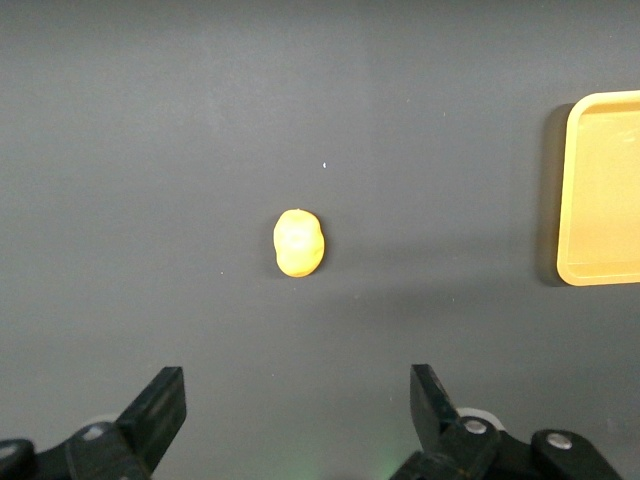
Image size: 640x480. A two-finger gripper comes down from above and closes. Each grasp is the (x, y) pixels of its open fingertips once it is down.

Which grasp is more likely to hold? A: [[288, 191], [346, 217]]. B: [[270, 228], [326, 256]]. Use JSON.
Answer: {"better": "B", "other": "misses"}

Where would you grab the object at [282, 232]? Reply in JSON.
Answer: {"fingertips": [[268, 242], [331, 242]]}

